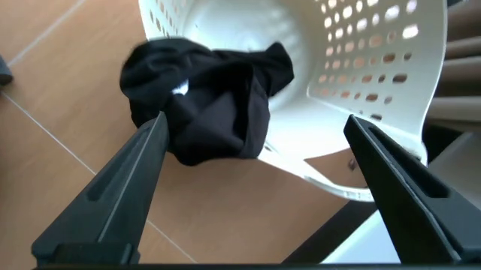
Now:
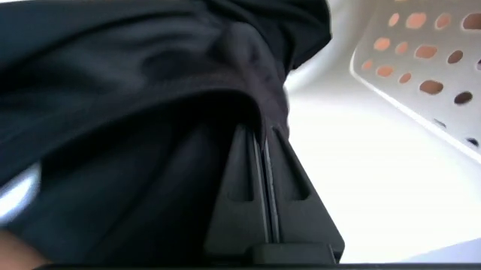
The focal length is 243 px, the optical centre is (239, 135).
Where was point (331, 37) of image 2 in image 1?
[293, 77]
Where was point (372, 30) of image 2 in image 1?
[317, 72]
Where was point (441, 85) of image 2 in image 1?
[349, 92]
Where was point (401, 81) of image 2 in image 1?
[333, 95]
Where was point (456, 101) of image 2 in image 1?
[355, 98]
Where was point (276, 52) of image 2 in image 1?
[261, 84]
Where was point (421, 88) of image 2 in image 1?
[341, 96]
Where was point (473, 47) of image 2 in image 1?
[360, 73]
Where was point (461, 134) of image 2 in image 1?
[357, 111]
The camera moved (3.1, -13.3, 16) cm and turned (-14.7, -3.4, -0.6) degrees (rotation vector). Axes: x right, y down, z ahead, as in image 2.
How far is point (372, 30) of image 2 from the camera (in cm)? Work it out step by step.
Same point in image 1: (317, 72)
Lens distortion: small
Corrected for the turn = (317, 72) rotated by (14.7, 3.4, 0.6) degrees = (344, -2)
Disparity in y = -2 - 30 = -32 px
Pixels from centre = -2 - 135 = -137 px
Depth = (focal length × move down - pixels from centre × move ahead) / disparity = (243 × (-13.3) - (-137) × 16) / (-32) = (-3231.9 - (-2192)) / (-32) = -1039.9 / (-32) = 32.5 cm
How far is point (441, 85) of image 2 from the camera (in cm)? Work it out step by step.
Same point in image 1: (349, 92)
Lens distortion: small
Corrected for the turn = (349, 92) rotated by (14.7, 3.4, 0.6) degrees = (378, 22)
Disparity in x = 378 - 441 = -63 px
Pixels from centre = 378 - 239 = 139 px
Depth = (focal length × move right - pixels from centre × move ahead) / disparity = (243 × 3.1 - 139 × 16) / (-63) = (753.3 - 2224) / (-63) = -1470.7 / (-63) = 23.3 cm
